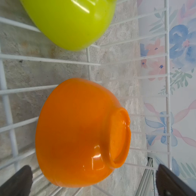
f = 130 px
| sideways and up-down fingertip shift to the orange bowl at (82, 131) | Left 1 centimetre, up 2 centimetres. |
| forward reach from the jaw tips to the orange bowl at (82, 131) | 2 centimetres. |
